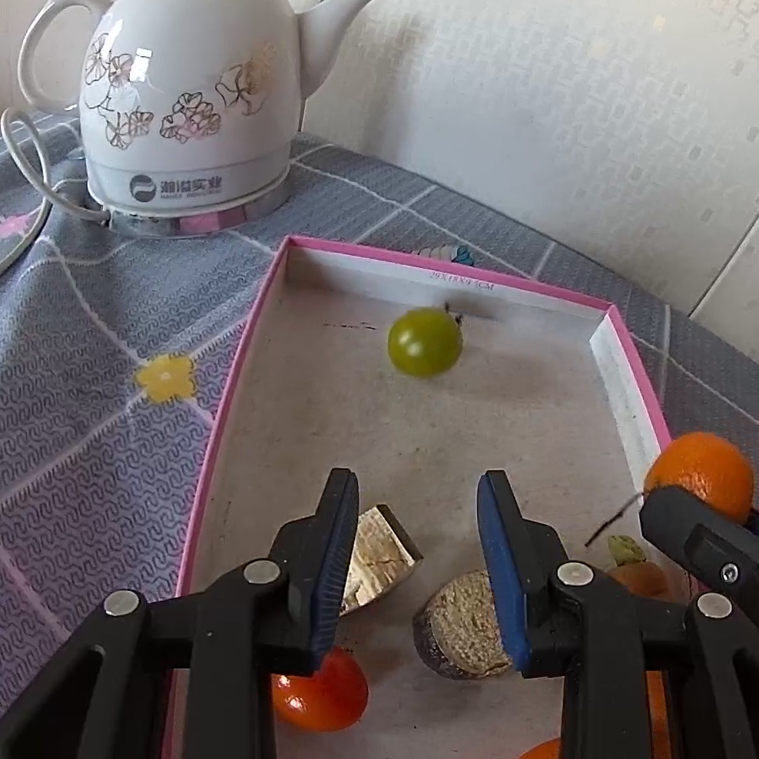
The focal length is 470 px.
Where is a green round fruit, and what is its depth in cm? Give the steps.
Position in the image: (425, 340)
Opposite edges: (387, 342), (462, 342)
Size in the image = 462 − 387 = 75 px
Real size ≈ 3.3 cm
Distance = focal length × real size ÷ size in the image = 470 × 3.3 ÷ 75 = 20.7 cm
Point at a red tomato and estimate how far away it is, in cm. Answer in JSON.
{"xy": [327, 701], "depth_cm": 10.1}
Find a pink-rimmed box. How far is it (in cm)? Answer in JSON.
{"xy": [549, 396], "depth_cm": 23.4}
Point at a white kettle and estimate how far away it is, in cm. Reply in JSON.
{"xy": [199, 70], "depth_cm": 19.2}
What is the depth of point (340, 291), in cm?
24.4
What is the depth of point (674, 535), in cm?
11.3
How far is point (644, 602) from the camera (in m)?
0.070
